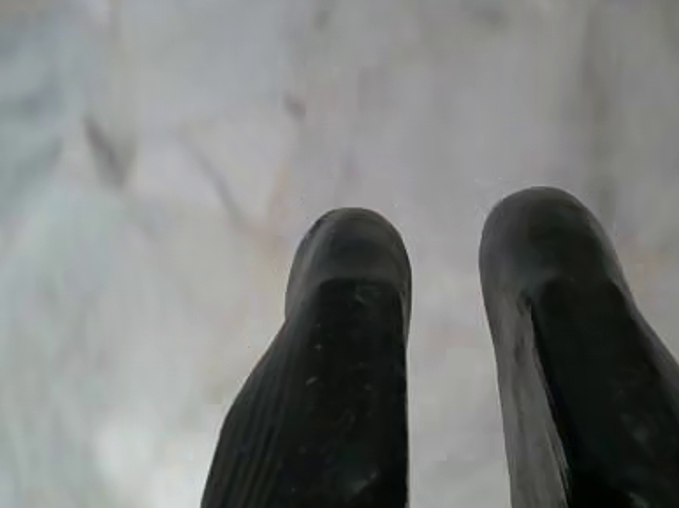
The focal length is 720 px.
The point at <182, 145> lies at roughly 857 mm from the camera.
The z-distance from the camera to the point at <23, 464> is 807 mm.
The depth of the point at <343, 137> is 822 mm.
The range from the camera to the point at <155, 53> is 900 mm.
distance from the point at <343, 137> to the point at <509, 94> is roughly 198 mm
Measured from the camera, the point at <159, 498> is 765 mm away.
The estimated distance from the point at <155, 53> to the point at <662, 224> is 637 mm.
